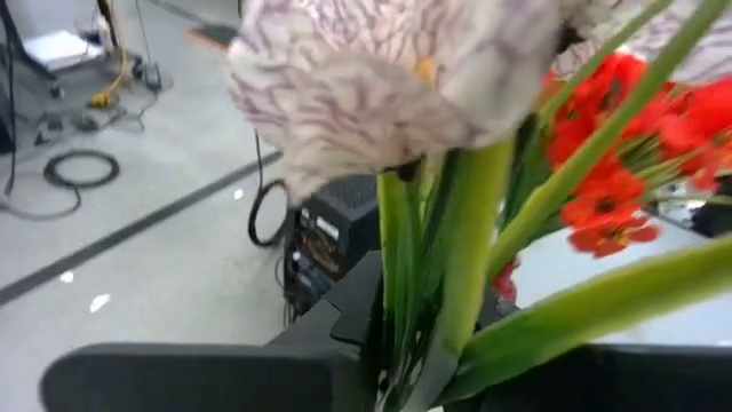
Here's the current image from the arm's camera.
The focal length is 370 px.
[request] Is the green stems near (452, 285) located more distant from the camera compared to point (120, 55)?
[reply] no
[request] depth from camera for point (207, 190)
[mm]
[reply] 1811 millimeters
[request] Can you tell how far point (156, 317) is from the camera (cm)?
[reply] 126.7 centimeters
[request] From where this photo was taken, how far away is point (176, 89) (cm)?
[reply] 252.1 centimeters
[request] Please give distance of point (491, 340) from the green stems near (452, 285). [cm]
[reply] 1.2 centimeters
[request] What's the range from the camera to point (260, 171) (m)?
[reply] 2.006 meters
